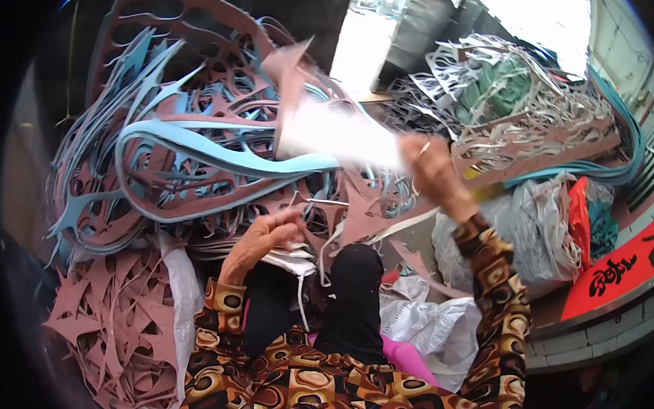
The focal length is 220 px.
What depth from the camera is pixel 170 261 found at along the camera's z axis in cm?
37.0

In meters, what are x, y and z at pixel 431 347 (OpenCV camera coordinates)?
(0.211, 0.298, 0.358)

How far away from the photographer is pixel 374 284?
0.437 metres

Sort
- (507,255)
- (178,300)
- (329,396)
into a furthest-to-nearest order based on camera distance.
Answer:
(178,300), (507,255), (329,396)

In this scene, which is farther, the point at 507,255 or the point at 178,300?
the point at 178,300

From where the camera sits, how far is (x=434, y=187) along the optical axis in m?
0.287

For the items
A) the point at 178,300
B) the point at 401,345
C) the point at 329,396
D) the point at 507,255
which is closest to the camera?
the point at 329,396

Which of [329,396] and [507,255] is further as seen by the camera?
[507,255]

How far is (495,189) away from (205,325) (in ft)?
4.497

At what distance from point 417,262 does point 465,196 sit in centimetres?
43.5

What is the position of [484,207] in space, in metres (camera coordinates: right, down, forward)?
(0.688, 0.013, 0.805)

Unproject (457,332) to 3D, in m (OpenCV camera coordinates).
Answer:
(0.334, 0.337, 0.440)

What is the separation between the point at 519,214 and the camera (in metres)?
0.564

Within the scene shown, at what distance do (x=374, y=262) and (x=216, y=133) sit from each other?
1.904 feet

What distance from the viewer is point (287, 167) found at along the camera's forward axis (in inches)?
21.02

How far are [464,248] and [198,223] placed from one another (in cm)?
54.8

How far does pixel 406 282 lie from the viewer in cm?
91.7

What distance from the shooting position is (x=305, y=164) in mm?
562

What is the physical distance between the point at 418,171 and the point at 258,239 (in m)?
0.238

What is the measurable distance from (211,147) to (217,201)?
14.5cm

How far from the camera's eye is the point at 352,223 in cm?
58.9

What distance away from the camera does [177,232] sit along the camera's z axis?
0.472 m
